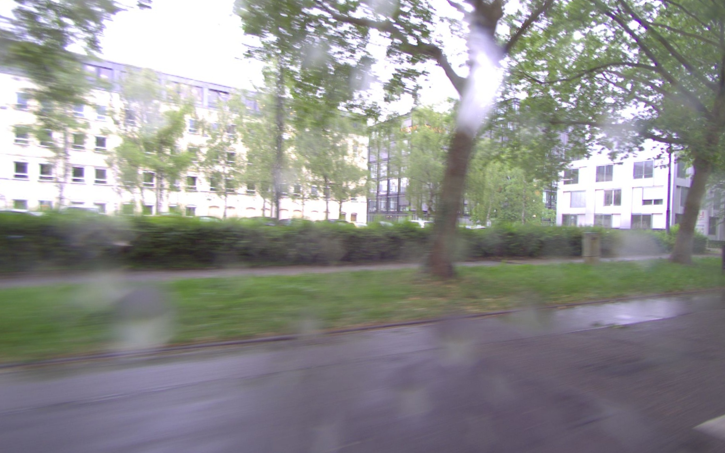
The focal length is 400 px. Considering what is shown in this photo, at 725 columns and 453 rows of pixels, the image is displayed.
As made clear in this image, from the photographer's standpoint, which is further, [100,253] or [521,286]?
[100,253]

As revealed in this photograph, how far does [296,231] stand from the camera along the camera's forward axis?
1421 cm

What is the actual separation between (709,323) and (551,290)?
11.1 ft

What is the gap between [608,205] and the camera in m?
55.6

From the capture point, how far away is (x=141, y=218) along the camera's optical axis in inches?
468

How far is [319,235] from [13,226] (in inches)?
334

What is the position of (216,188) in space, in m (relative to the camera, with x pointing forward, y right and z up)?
(45.72, -16.54, 4.20)

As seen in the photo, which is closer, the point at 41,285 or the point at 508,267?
the point at 41,285

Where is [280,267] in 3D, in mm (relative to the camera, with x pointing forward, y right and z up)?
(12684, -2591, -1256)

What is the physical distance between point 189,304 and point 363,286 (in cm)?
380

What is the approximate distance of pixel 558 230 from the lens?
21567mm

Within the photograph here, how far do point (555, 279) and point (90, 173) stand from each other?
171 ft

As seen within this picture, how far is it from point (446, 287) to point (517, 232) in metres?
11.6

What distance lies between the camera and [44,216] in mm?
10815

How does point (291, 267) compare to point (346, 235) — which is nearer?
point (291, 267)

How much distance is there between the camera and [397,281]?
10.2m

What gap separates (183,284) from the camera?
28.1 ft

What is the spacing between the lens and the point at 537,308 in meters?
8.58

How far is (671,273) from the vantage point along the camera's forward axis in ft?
47.0

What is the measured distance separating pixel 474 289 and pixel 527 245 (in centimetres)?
1210

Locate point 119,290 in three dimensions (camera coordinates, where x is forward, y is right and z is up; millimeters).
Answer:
(7820, -4715, -1191)

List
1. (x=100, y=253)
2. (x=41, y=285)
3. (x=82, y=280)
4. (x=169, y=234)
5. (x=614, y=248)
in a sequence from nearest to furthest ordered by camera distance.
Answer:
(x=41, y=285)
(x=82, y=280)
(x=100, y=253)
(x=169, y=234)
(x=614, y=248)

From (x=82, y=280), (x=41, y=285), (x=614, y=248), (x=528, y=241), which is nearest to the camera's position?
(x=41, y=285)
